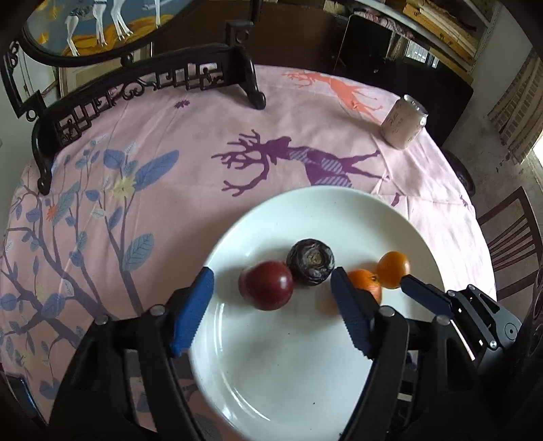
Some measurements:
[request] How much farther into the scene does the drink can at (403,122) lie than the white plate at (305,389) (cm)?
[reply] 14.3 centimetres
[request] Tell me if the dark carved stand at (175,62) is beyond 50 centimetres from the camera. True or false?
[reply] False
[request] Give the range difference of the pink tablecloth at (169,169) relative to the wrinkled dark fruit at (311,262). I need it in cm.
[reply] 4.9 centimetres
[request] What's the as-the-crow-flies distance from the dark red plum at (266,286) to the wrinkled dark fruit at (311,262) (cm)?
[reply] 4.5 centimetres
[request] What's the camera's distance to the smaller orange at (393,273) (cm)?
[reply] 16.2 centimetres
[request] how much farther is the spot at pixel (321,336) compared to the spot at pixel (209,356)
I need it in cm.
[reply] 3.6 centimetres
